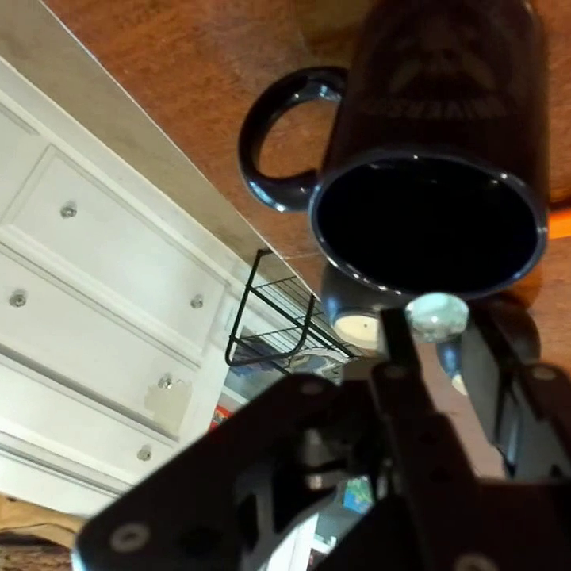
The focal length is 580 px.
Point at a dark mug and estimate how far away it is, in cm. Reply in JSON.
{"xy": [423, 199], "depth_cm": 23.2}
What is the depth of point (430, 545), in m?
0.072
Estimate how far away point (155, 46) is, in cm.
27.7
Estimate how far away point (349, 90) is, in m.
0.209
